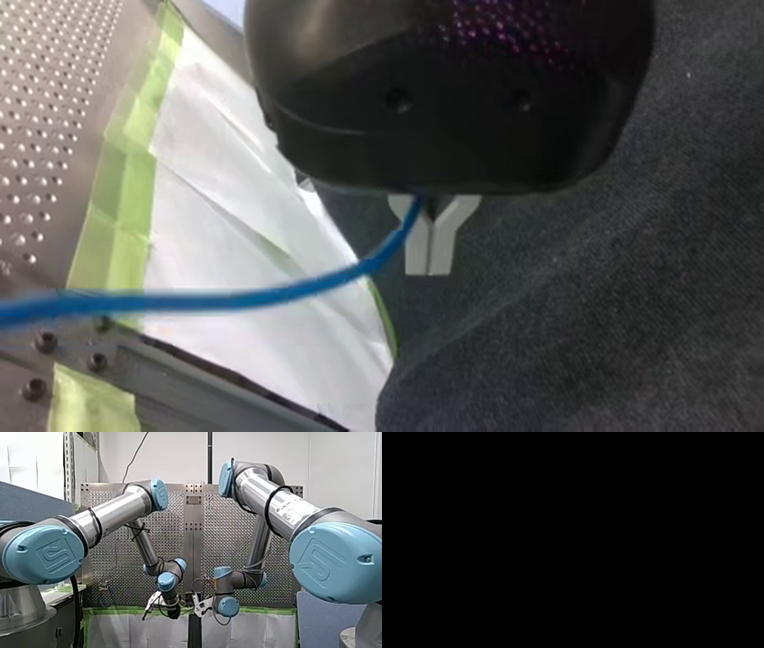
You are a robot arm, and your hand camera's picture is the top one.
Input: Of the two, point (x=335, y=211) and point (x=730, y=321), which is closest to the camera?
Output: point (x=730, y=321)
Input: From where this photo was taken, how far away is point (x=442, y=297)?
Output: 74 centimeters
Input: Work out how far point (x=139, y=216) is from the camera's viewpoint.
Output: 43 centimeters
